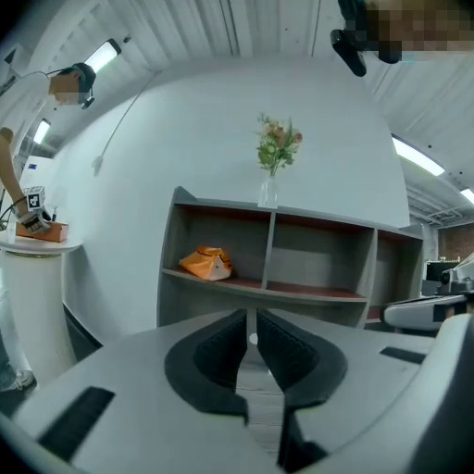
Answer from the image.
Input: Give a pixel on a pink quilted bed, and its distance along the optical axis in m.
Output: I'd need a view that shows the pink quilted bed, and this one doesn't.
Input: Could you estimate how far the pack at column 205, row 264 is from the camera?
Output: ~0.380 meters.
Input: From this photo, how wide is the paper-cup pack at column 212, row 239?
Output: There isn't a paper-cup pack in this view.
